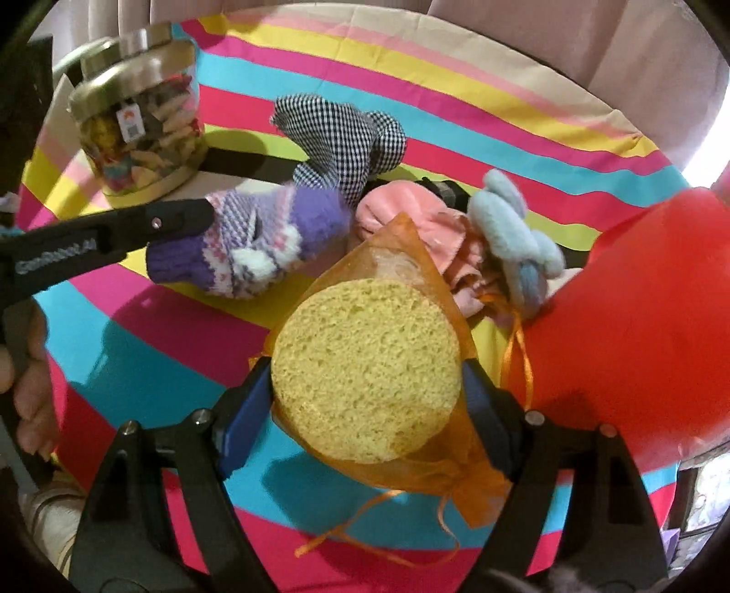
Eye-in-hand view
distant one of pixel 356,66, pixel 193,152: Pixel 356,66.
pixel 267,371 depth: 10.1 centimetres.
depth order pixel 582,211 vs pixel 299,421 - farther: Pixel 582,211.
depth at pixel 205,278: 12.7 centimetres.
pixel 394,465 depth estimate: 9.5 centimetres.
